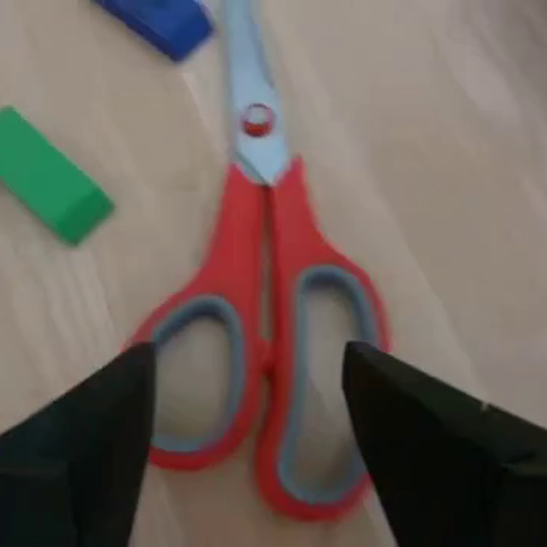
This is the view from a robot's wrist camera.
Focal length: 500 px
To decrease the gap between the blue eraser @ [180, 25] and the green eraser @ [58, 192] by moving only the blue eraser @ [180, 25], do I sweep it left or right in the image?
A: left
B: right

A

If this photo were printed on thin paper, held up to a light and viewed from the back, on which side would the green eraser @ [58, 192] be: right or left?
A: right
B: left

A

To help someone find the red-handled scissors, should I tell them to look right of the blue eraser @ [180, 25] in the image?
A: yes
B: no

A

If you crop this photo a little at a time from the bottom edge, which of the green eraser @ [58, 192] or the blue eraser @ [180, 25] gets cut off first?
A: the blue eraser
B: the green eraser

B

